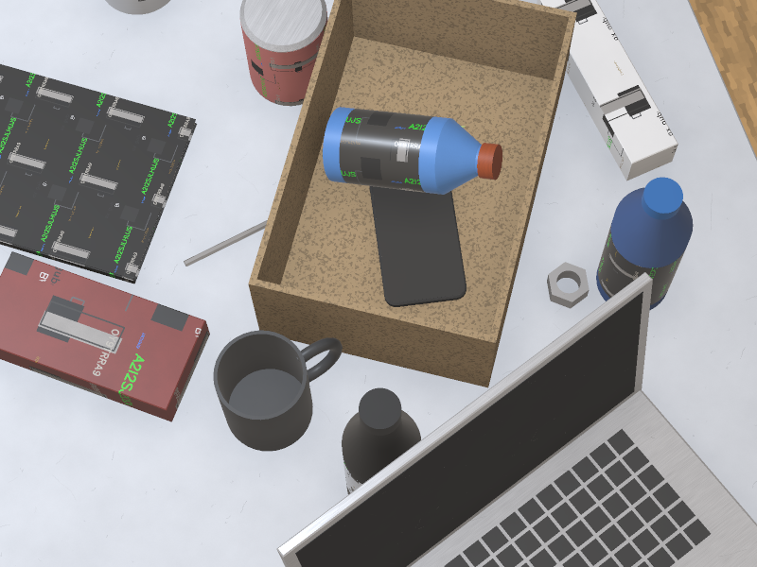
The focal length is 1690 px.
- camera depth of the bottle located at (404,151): 141 cm.
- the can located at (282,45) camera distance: 142 cm.
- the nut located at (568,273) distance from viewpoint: 145 cm.
